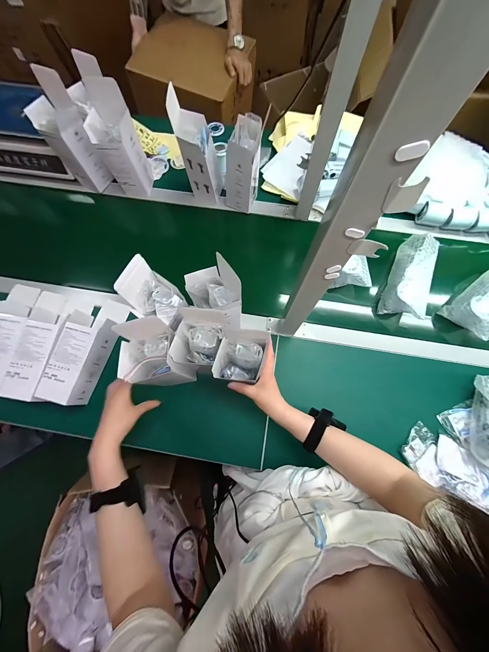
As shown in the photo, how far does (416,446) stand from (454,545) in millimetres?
427

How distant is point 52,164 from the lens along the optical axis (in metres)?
0.676

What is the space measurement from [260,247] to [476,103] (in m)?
0.918

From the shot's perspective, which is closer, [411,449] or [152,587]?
[152,587]

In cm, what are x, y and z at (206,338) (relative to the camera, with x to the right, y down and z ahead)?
(-6.6, 2.1, 41.7)

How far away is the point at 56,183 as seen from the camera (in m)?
0.747

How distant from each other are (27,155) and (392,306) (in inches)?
41.00

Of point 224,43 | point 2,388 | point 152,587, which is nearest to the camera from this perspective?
point 152,587

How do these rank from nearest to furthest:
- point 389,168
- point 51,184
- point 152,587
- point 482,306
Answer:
point 389,168 → point 152,587 → point 482,306 → point 51,184

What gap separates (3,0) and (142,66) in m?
0.623

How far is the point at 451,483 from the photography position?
469 millimetres

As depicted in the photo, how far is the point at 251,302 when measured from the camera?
0.995 meters

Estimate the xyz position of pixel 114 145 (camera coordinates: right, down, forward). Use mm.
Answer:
(-310, -429, 574)

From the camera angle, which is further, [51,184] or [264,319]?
[51,184]

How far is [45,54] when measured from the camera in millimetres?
1052

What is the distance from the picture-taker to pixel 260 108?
136.1 centimetres

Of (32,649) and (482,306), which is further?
(32,649)

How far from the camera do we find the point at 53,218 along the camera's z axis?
0.905 m

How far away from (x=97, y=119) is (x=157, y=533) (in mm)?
1159

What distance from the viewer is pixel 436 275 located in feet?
2.725

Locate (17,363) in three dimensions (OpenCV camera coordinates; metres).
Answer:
(-0.474, 0.079, 0.505)

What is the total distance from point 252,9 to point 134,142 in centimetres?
139.0

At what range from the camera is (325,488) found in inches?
15.43
